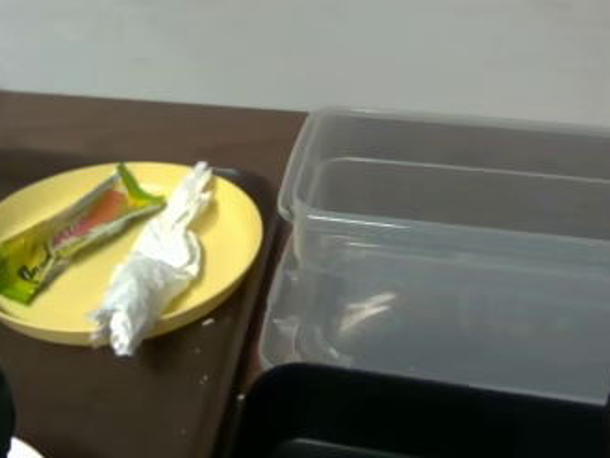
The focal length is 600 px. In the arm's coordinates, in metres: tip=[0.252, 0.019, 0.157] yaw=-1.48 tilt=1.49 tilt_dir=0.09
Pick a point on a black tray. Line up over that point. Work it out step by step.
Black tray: at (492, 440)
Going straight down, the gripper lands: below the image
Gap right in the image ≈ 0.082 m
Gap up in the image ≈ 0.110 m
Image right, in the arm's axes = (cos(yaw), sin(yaw)) = (cos(-1.48), sin(-1.48)) = (0.091, -0.996)
Image up, in the arm's axes = (-sin(yaw), cos(yaw)) = (0.996, 0.091)
Move = gap right × image right + gap up × image up = 0.082 × (0.091, -0.996) + 0.110 × (0.996, 0.091) = (0.117, -0.072) m
Target = tip + move = (0.252, 0.019) + (0.117, -0.072) = (0.369, -0.053) m
Length of the move = √(0.117² + (-0.072)²) = 0.137 m
Lined up to begin with (within 0.02 m)? 0.137 ≥ 0.02, so no
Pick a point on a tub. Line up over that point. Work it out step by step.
Tub: at (566, 254)
Going straight down, the gripper lands: below the image
Gap right in the image ≈ 0.149 m
Gap up in the image ≈ 0.215 m
Image right, in the arm's axes = (cos(yaw), sin(yaw)) = (cos(-1.48), sin(-1.48)) = (0.091, -0.996)
Image up, in the arm's axes = (-sin(yaw), cos(yaw)) = (0.996, 0.091)
Move = gap right × image right + gap up × image up = 0.149 × (0.091, -0.996) + 0.215 × (0.996, 0.091) = (0.228, -0.129) m
Target = tip + move = (0.252, 0.019) + (0.228, -0.129) = (0.480, -0.110) m
Length of the move = √(0.228² + (-0.129)²) = 0.262 m
Lined up to begin with (within 0.02 m)? 0.262 ≥ 0.02, so no
